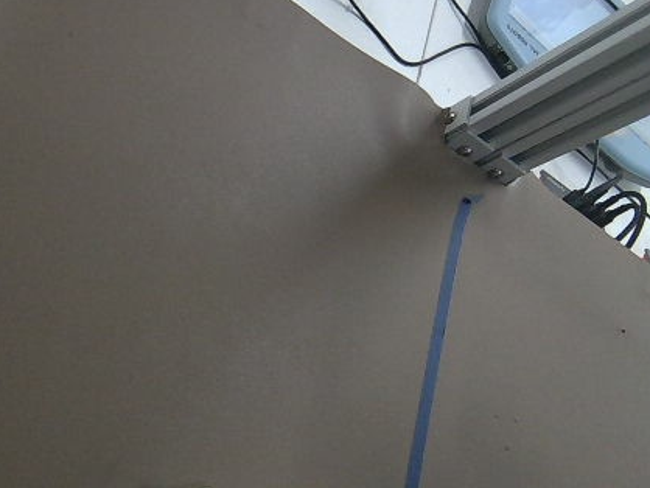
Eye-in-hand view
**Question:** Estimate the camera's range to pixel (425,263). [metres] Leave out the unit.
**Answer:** 0.481

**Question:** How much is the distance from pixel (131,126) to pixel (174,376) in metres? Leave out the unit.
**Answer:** 0.135

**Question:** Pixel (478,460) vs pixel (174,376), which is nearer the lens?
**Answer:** pixel (174,376)

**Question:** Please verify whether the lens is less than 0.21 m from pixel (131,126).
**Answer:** No.

